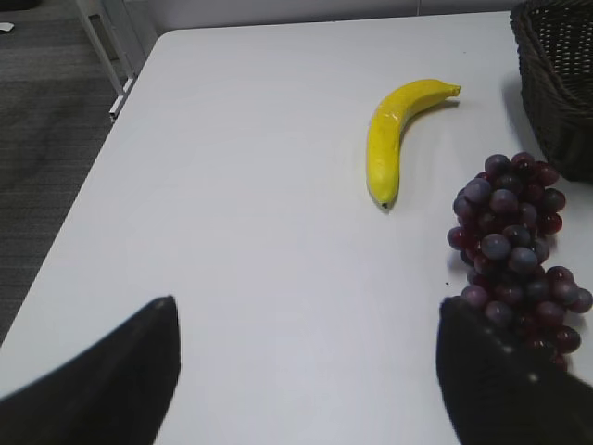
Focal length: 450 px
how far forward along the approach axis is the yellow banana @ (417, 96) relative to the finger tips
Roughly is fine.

About 38 cm

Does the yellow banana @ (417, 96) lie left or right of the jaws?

Right

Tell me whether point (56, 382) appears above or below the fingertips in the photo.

Below

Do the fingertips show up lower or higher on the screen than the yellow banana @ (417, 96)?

Lower

